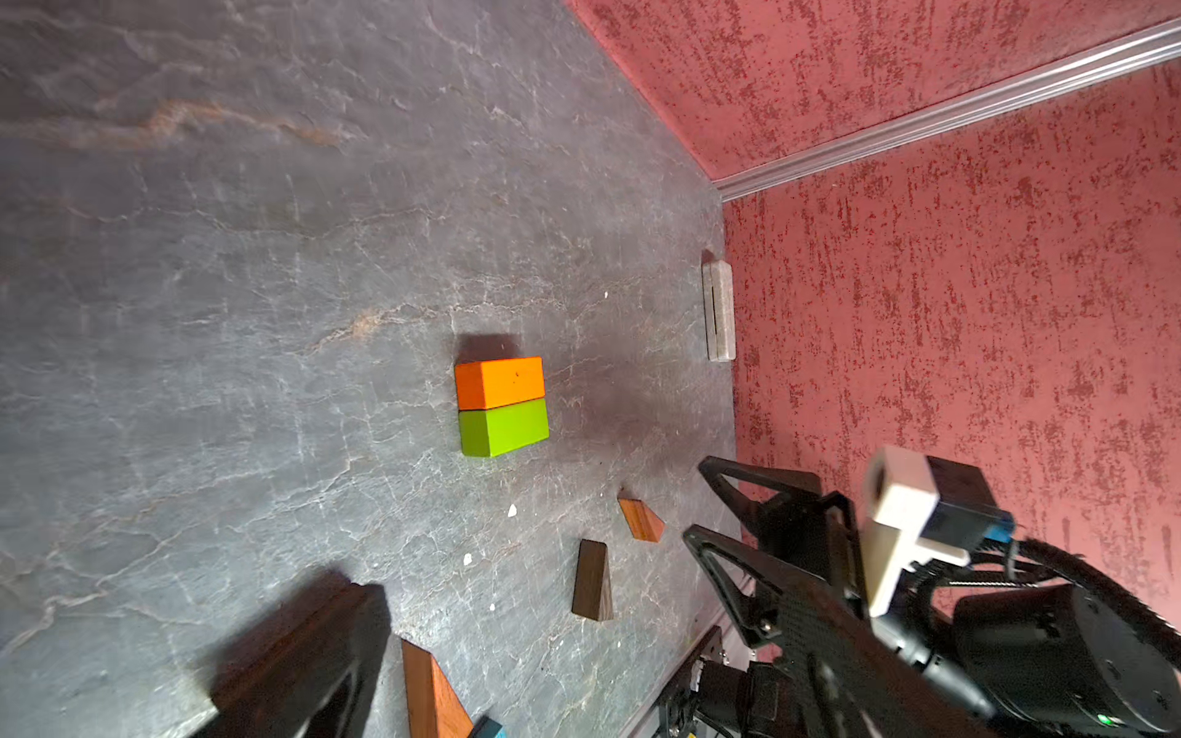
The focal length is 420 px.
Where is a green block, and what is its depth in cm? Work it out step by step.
Position in the image: (502, 428)
Opposite edges: (461, 436), (548, 422)
Span in the image = sqrt((548 - 461)^2 + (436 - 422)^2) = 88 px
Actual span ≈ 6.5 cm
Distance from the camera = focal length * actual span / span in the image = 420 * 6.5 / 88 = 31.0 cm
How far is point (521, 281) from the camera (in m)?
0.354
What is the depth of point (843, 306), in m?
0.759
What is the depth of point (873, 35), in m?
0.529
